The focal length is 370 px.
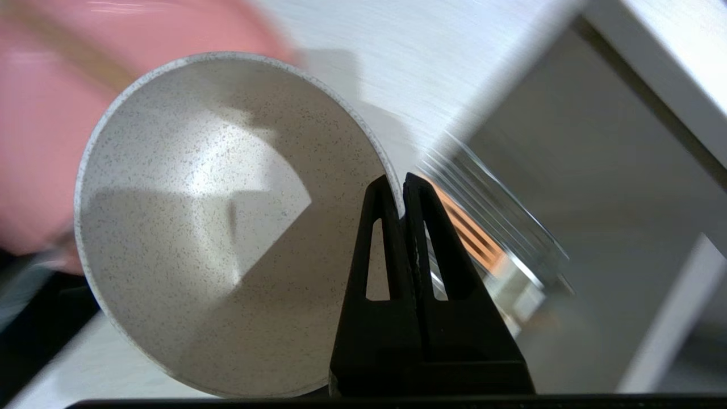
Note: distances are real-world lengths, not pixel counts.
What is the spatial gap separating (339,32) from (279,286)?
0.692 feet

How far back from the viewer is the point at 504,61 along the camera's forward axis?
0.319 metres

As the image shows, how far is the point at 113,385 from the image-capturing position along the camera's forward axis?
0.232 metres

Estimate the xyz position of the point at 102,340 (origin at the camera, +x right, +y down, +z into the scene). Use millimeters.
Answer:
(-162, 84, 232)

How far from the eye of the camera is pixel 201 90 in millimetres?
153

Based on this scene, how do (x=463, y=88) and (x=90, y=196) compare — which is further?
(x=463, y=88)

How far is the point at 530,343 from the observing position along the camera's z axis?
61.4cm

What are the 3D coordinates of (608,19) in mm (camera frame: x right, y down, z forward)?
(256, -193, 372)

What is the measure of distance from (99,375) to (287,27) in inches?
10.69

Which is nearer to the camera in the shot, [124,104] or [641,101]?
[124,104]

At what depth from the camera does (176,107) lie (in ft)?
0.515

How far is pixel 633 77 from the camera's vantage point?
0.409 m

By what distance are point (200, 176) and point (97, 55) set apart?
0.139m

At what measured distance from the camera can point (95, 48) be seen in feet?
0.781

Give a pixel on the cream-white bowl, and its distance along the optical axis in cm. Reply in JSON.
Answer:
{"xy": [228, 222], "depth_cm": 18.2}

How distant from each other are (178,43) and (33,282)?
178 mm

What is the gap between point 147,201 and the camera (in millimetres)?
167

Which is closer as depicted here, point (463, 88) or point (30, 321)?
point (30, 321)
